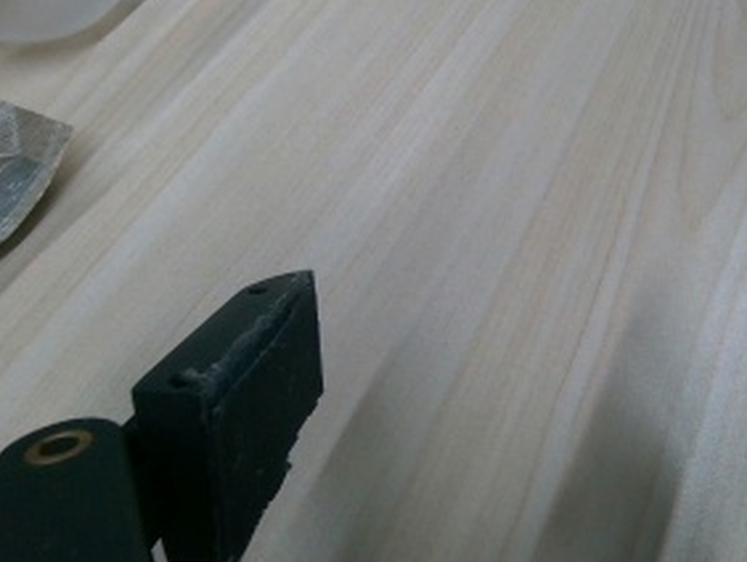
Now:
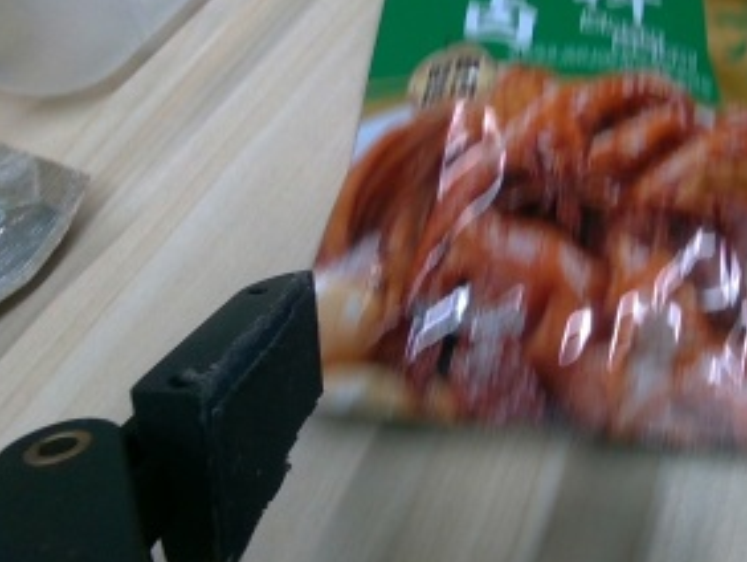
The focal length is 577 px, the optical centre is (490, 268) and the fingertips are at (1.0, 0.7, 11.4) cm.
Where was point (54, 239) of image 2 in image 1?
[34, 194]
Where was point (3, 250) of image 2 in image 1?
out of view
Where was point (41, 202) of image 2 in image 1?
[20, 155]
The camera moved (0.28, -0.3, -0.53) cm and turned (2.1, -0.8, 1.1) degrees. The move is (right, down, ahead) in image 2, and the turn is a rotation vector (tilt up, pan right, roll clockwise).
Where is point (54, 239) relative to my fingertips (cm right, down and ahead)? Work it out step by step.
In image 1: (34, 194)
Lens distortion: small
With the camera's turn undone = (34, 194) rotated by (-2.1, 0.8, -1.1) degrees = (47, 225)
Disparity in y = 225 - 239 = -14 px
Pixels from centre = 225 - 268 = -43 px
Depth = (focal length * move down - pixels from centre * move ahead) / disparity = (577 * (-0.3) - (-43) * (-0.53)) / (-14) = (-173.1 - 22.79) / (-14) = -195.89 / (-14) = 14.0 cm
Right of the camera = (x - centre x) * depth / focal length = (54 - 490) * 14.0 / 577 = -10.6 cm
Down from the camera = (y - centre y) * depth / focal length = (239 - 268) * 14.0 / 577 = -0.7 cm
From the fingertips = (right, down, depth) - fingertips = (-10.6, -0.7, 14.0) - (1.0, 0.7, 11.4) = (-11.6, -1.4, 2.6) cm
Between the fingers? no
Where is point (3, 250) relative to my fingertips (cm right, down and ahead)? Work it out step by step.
In image 1: out of view, so can't triangulate
Depth: about 12.9 cm
Right of the camera = (x - centre x) * depth / focal length = (3 - 490) * 12.9 / 577 = -10.9 cm
Down from the camera = (y - centre y) * depth / focal length = (250 - 268) * 12.9 / 577 = -0.4 cm
From the fingertips = (right, down, depth) - fingertips = (-10.9, -0.4, 12.9) - (1.0, 0.7, 11.4) = (-11.9, -1.1, 1.5) cm
Between the fingers? no
